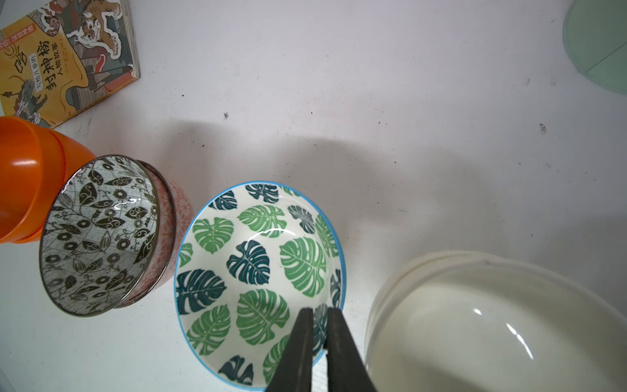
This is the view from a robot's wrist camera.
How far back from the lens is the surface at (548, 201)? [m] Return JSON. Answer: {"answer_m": 0.170}
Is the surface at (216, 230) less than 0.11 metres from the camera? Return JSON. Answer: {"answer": false}
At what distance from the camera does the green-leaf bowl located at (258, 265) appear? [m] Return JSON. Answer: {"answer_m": 0.192}
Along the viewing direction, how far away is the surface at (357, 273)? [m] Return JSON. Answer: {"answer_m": 0.193}
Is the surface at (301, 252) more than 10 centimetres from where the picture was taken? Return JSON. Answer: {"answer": true}
